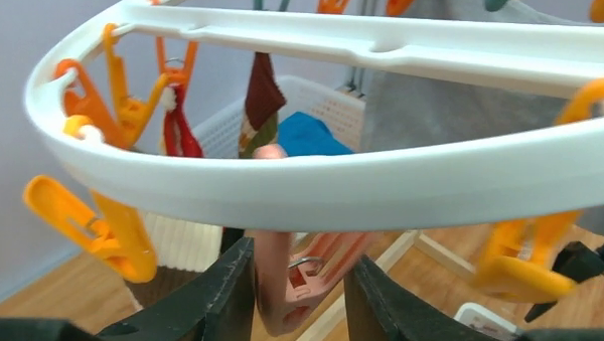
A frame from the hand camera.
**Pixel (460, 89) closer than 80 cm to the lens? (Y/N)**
Y

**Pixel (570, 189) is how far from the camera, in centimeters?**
Pixel (570, 189) sits about 7.3 cm away.

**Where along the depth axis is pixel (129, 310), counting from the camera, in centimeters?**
I'd say 58.2 cm.

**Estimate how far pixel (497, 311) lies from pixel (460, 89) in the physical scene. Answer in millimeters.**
Close to 346 mm.

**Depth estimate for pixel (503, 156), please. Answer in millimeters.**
Estimated at 72 mm.

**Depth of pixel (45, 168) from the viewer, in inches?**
The depth is 21.9 in.

